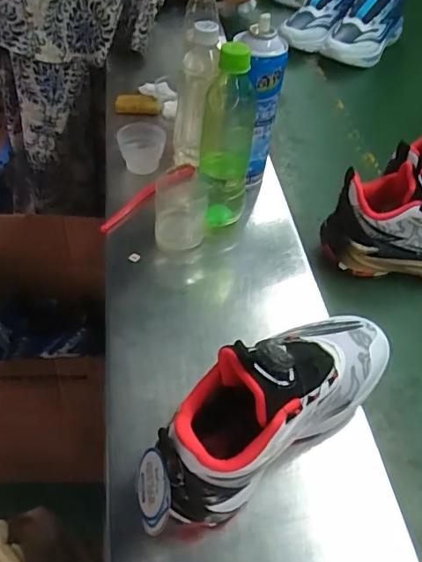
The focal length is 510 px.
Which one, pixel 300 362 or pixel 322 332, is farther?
pixel 322 332

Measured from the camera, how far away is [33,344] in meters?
1.051

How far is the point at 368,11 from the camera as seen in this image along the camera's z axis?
97.2 cm

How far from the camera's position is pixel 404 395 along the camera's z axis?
0.522 meters

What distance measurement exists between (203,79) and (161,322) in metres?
0.305

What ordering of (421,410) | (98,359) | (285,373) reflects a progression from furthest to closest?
(98,359), (421,410), (285,373)

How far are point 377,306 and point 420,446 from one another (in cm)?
16.3

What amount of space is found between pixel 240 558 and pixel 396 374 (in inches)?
9.87

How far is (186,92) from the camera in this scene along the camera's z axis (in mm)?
646

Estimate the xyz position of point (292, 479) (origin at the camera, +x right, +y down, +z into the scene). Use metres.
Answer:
(0.067, 0.165, 0.426)

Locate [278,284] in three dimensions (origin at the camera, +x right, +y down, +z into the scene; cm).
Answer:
(14.0, 0.8, 105.8)

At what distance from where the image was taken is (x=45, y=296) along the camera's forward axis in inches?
44.58

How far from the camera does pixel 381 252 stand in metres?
0.603

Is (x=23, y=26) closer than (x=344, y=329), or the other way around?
(x=344, y=329)

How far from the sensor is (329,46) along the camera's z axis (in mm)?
961

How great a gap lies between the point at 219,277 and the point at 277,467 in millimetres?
294

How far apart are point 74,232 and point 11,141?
0.236m

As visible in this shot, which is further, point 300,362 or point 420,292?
point 420,292

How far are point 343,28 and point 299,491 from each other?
35.10 inches

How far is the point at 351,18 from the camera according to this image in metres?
0.983

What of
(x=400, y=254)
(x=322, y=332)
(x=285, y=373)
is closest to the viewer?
(x=285, y=373)

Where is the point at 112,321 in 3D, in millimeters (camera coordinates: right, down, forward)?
(-106, 43, 541)

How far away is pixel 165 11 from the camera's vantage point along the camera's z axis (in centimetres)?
109.1
